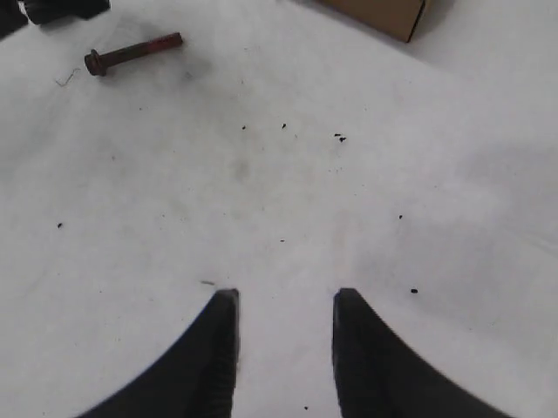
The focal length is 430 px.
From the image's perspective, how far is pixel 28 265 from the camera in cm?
30.0

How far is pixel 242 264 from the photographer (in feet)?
0.962

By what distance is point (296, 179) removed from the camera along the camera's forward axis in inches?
11.83

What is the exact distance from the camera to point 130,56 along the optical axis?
0.320 metres

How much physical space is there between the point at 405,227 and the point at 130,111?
214 millimetres

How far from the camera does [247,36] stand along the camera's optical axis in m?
0.319

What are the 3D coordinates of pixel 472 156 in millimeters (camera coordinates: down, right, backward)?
(-24, 132, -298)

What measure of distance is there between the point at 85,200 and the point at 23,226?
0.152 feet

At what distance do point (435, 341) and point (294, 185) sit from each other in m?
0.138

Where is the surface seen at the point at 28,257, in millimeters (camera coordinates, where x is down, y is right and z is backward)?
(46, -177, -300)

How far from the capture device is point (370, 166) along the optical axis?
30.0 cm

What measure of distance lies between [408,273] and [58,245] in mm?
242

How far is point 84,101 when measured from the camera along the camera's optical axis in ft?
1.040

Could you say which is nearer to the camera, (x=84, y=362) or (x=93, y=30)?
(x=84, y=362)

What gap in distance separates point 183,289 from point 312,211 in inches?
4.08

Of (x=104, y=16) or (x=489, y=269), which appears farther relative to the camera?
(x=104, y=16)

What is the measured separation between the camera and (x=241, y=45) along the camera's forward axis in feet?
1.042

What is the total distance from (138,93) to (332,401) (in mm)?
253

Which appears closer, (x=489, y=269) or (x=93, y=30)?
(x=489, y=269)

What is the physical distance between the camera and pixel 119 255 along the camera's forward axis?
29.8 centimetres

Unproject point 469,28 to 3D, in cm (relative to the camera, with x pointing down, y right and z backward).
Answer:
(-11.8, 13.6, -31.2)
